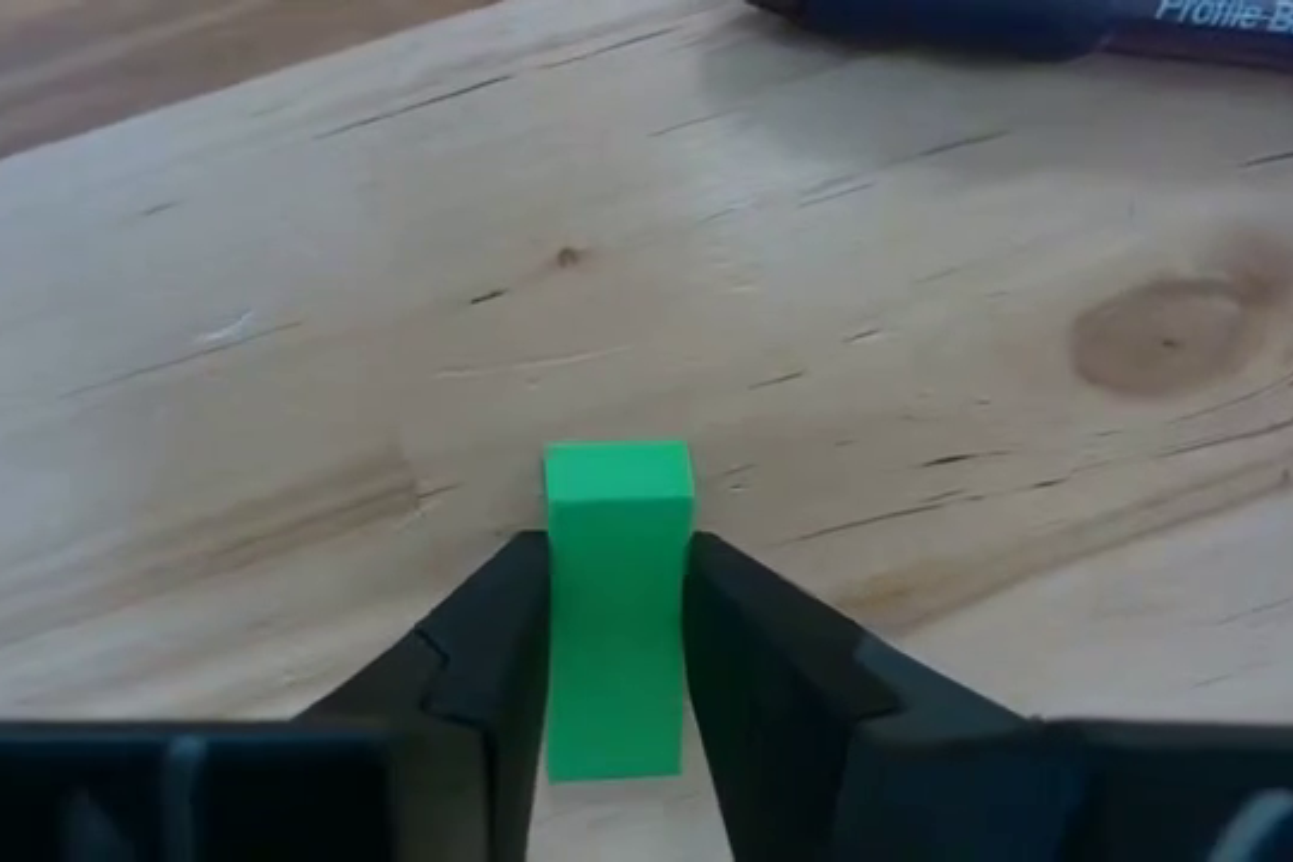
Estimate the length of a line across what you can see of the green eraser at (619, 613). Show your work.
Real size ≈ 4.3 cm
Opposite edges: (618, 444), (621, 777)
Size in pixels = √((621 - 618)² + (777 - 444)²) = 333 px
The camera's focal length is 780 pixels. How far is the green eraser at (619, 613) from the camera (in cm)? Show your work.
Depth = focal length × real size / size in pixels = 780 × 4.3 / 333 = 10.1 cm
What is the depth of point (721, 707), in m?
0.086
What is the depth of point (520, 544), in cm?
9.6
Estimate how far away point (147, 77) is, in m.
0.080
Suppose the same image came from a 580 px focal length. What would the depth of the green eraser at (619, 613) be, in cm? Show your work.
Depth = focal length × real size / size in pixels = 580 × 4.3 / 333 = 7.5 cm
